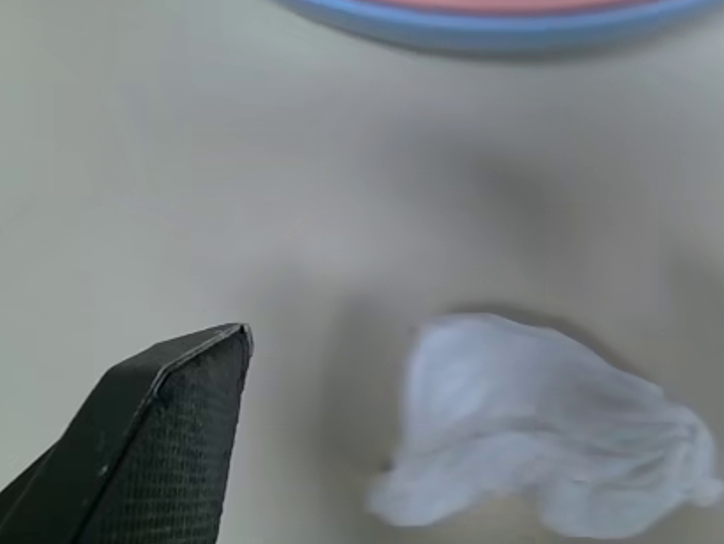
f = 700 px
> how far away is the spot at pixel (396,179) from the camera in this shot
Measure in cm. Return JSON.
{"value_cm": 14.8}
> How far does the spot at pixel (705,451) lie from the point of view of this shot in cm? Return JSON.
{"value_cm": 11.8}
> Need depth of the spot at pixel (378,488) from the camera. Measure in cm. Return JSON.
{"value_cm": 12.2}
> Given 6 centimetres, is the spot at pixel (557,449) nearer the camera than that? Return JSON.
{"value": false}
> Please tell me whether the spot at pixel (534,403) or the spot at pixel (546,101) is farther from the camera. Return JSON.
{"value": "spot at pixel (546,101)"}
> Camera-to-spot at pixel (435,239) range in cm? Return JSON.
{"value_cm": 14.3}
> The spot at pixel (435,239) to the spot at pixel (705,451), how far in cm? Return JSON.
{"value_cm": 6.5}
